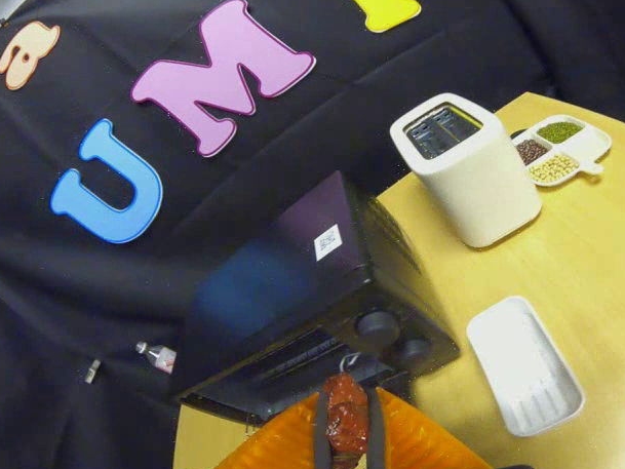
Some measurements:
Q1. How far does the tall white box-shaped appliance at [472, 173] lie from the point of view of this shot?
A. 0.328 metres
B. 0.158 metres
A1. A. 0.328 metres

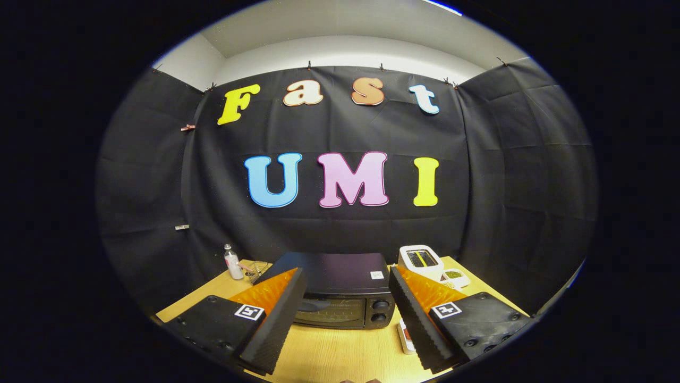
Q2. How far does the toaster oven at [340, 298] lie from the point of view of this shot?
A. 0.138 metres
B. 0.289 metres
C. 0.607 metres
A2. B. 0.289 metres

